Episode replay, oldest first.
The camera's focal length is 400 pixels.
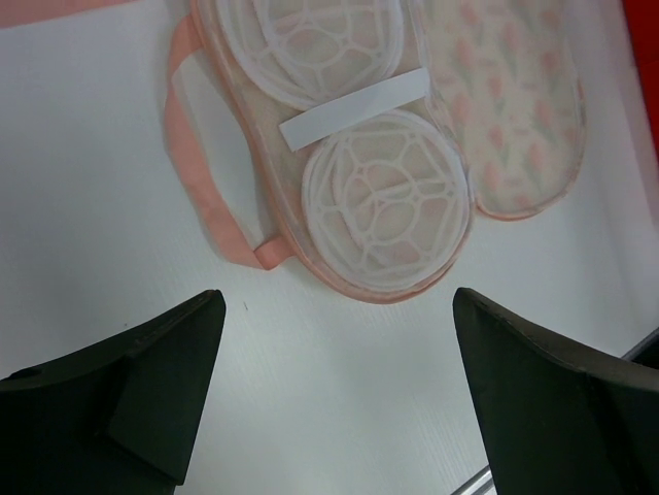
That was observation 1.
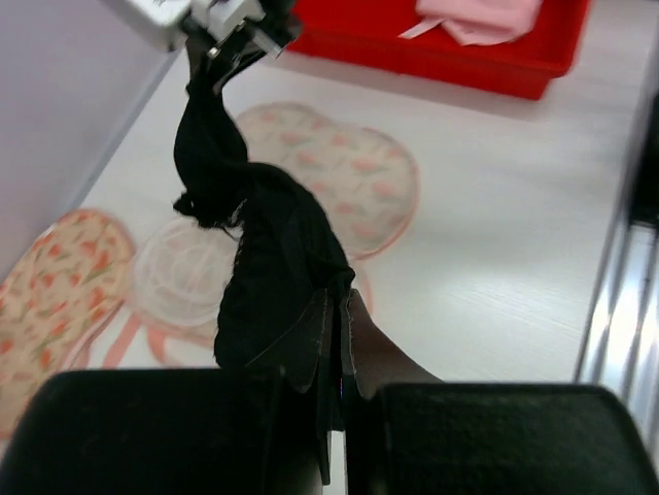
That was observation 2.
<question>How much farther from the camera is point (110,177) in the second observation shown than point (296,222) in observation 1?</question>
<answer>30.9 cm</answer>
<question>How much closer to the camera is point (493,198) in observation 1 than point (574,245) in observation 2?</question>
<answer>7.7 cm</answer>
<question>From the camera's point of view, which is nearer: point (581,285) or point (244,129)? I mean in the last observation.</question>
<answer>point (581,285)</answer>
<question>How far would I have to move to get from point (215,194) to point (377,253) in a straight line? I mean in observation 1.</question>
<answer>14.0 cm</answer>
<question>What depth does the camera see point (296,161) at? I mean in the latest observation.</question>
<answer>57.7 cm</answer>
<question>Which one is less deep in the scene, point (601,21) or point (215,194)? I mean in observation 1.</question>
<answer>point (215,194)</answer>
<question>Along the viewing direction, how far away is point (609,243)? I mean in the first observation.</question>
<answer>47.2 cm</answer>
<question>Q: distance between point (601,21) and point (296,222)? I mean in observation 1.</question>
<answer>42.3 cm</answer>
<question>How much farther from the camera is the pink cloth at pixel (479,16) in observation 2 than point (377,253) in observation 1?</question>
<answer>23.4 cm</answer>
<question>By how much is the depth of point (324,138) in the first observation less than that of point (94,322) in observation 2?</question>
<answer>20.8 cm</answer>
